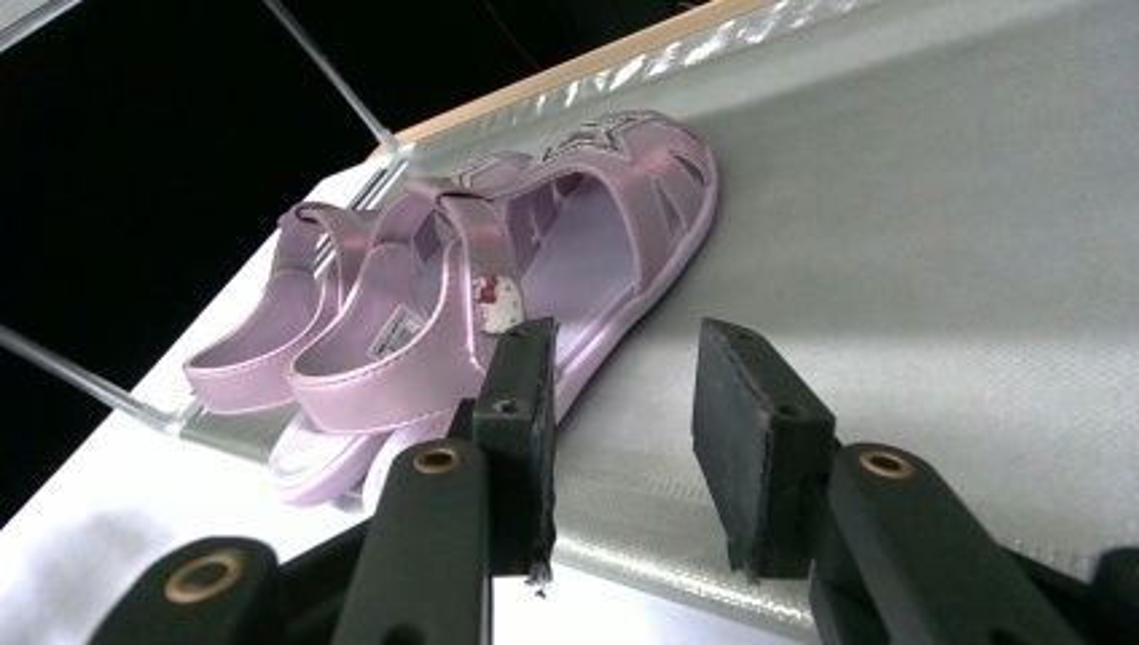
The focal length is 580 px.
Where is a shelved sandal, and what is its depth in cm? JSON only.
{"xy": [568, 245], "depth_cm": 23.1}
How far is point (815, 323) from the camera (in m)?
0.151
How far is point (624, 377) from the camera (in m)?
0.178
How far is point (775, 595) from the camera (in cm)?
11.4
